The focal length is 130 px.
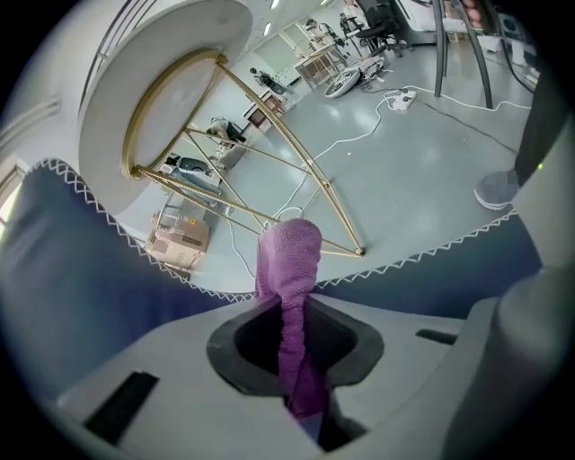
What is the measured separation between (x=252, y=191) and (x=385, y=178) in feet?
3.857

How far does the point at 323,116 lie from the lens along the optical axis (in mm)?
1004

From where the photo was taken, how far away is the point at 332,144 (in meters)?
0.789

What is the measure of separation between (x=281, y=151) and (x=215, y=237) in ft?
4.184

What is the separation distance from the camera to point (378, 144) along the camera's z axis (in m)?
0.562

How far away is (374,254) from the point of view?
1.435 ft

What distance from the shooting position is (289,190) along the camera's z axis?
0.909 meters

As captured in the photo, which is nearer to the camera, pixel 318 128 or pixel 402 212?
pixel 402 212

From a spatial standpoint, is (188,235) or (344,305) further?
(188,235)

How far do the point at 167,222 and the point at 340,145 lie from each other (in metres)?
2.427

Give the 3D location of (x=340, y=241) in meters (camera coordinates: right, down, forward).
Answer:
(0.215, 0.052, 0.543)

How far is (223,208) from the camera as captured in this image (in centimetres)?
178.5

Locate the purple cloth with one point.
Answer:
(290,261)

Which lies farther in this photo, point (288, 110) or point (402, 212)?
point (288, 110)

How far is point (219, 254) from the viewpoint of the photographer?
129.9 cm

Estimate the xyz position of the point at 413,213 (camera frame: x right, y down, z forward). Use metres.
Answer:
(0.449, -0.056, 0.382)

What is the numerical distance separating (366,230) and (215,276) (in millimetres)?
1341

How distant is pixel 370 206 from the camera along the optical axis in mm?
506
